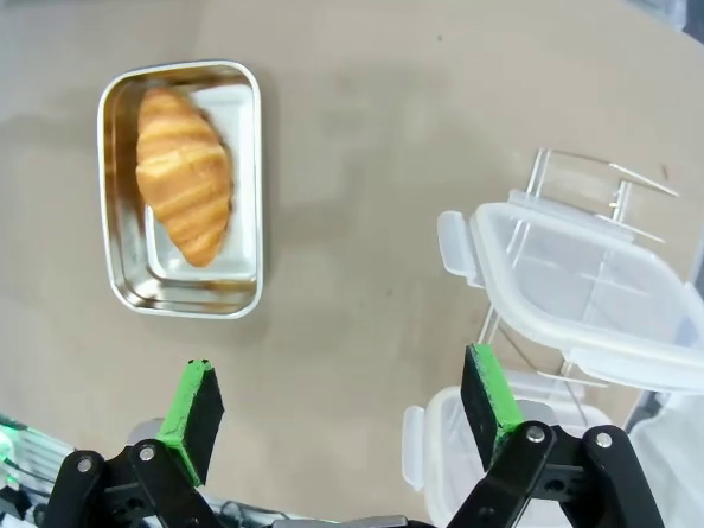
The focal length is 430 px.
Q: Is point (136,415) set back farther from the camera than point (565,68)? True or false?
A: True
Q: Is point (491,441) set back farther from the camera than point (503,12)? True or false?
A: False
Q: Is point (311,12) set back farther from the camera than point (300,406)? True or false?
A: False
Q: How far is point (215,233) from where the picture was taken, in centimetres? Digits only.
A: 32.7
